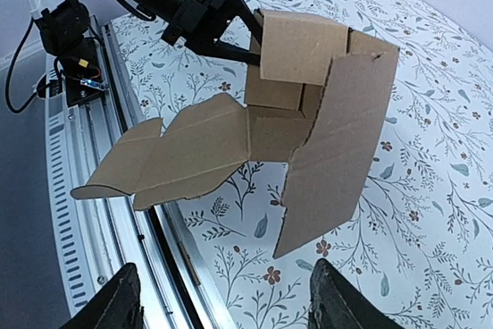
Does the gripper overshoot the floral cloth near 421,247 with its fingertips when it advances 5 cm in its pointing direction? Return a boolean. Answer: False
Should the box near 336,114 go down or up in the frame in order to reach the floral cloth near 421,247? Answer: Down.
Hey, are your fingertips off to the left of the box near 336,114? Return a boolean. Answer: True
Would a leftward move of the gripper carry it away from the floral cloth near 421,247? Return a boolean. Answer: True
